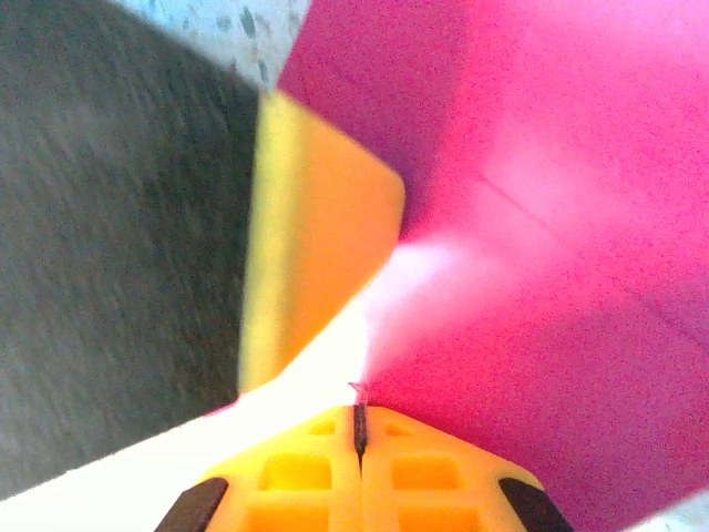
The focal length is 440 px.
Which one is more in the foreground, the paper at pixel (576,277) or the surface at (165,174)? The surface at (165,174).
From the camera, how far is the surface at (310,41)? Around 7.9 cm.
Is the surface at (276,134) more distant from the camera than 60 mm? No.
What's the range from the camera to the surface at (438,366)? Around 8.3 cm.
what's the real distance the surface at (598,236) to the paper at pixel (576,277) Around 0.7 cm.
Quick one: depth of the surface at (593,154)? Around 6.4 cm.
